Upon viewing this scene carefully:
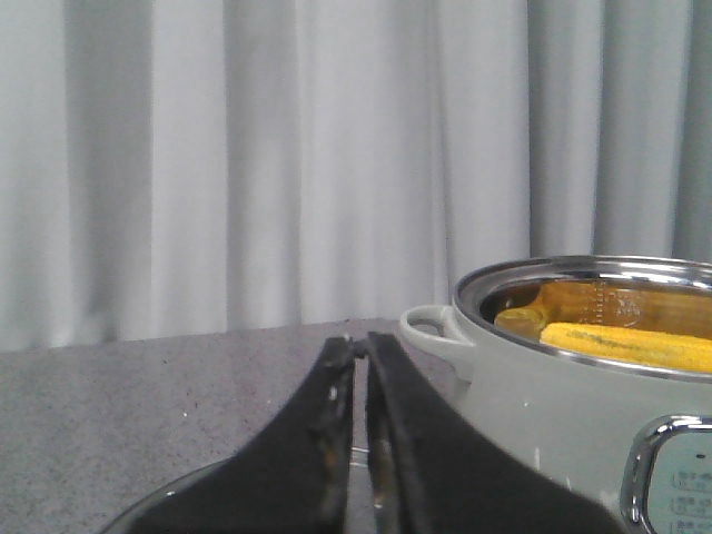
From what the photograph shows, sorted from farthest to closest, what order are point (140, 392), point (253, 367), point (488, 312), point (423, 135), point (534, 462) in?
1. point (423, 135)
2. point (253, 367)
3. point (140, 392)
4. point (488, 312)
5. point (534, 462)

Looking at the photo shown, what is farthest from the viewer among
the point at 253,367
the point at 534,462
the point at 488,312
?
the point at 253,367

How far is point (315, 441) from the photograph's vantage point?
72 mm

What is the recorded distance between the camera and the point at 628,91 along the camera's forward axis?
2.413 feet

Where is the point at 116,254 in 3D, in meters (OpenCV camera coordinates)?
(-0.292, 0.011, 0.670)

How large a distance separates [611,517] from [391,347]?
55mm

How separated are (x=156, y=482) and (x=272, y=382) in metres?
0.173

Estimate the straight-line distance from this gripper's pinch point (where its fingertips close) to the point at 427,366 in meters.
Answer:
0.488

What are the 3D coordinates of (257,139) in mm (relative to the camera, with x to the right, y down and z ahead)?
(-123, -130, 679)

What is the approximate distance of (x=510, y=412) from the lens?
0.297m

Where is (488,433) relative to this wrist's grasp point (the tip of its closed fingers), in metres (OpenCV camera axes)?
(0.075, 0.073, 0.195)

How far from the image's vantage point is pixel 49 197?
0.626 metres

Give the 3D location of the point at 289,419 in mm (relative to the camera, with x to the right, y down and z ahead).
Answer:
(-10, 25, 79)

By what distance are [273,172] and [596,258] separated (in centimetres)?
39.2

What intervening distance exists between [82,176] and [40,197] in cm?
5.2

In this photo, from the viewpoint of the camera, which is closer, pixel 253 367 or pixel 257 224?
pixel 253 367

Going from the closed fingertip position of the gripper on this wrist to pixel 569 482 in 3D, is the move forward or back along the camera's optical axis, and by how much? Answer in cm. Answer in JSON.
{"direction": "forward", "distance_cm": 16.2}

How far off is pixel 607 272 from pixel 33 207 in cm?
60.4

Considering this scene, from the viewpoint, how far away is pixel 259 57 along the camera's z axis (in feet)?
2.173

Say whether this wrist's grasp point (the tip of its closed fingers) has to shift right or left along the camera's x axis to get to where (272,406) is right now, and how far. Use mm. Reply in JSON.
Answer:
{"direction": "left", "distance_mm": 78}

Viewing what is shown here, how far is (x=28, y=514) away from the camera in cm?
37.1

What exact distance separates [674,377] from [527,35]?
1.749ft

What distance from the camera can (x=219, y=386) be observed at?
554 mm

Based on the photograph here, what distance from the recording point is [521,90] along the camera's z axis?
27.13 inches

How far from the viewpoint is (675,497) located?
0.259m

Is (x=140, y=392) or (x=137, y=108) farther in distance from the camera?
(x=137, y=108)

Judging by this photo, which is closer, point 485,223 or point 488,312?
point 488,312
